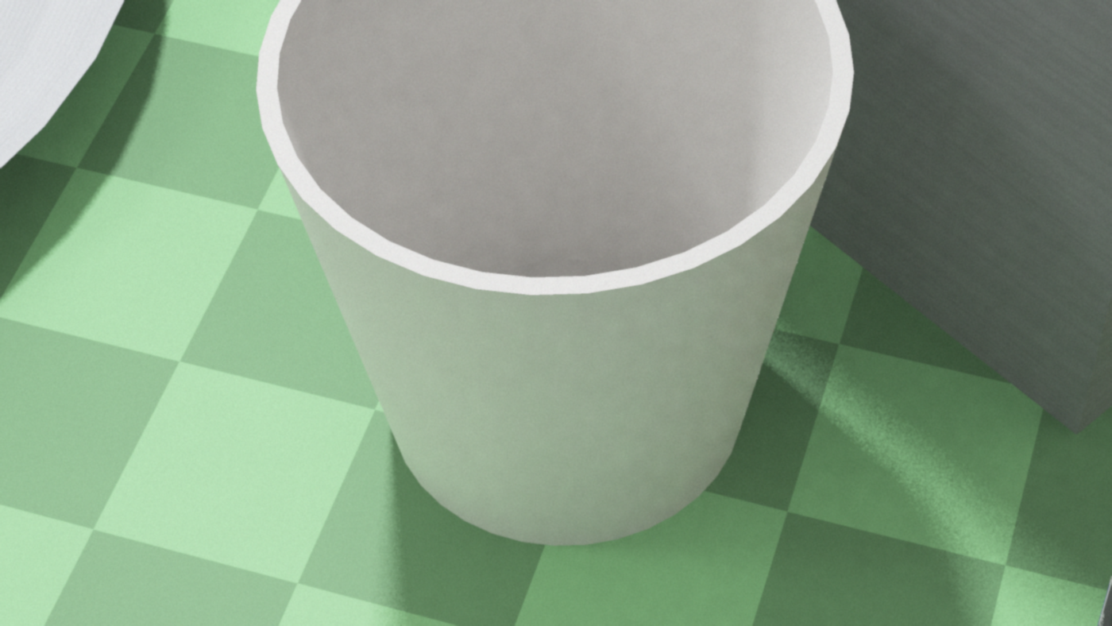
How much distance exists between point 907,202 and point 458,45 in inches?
3.25

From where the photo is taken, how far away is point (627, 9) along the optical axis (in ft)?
1.32

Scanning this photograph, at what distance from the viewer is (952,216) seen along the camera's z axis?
41.2 centimetres

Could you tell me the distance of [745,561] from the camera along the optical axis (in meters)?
0.41

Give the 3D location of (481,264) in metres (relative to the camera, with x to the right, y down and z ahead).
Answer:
(-0.013, -0.009, 0.437)

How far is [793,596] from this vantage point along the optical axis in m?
0.40

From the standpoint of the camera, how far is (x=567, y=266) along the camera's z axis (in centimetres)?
44.1

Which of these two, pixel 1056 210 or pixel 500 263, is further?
pixel 500 263

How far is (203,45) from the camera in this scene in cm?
48.3

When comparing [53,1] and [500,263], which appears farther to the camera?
[53,1]

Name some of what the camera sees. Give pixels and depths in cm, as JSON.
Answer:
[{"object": "cup", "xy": [558, 192], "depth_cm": 43.1}]

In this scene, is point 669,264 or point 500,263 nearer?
point 669,264

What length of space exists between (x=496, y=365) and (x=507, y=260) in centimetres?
8.7

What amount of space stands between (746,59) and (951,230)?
0.05m

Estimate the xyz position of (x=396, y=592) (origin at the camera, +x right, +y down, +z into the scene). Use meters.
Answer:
(-0.026, 0.046, 0.404)

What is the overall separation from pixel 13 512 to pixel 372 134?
0.09m

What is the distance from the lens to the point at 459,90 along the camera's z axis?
1.346 ft

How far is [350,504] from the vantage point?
1.361ft
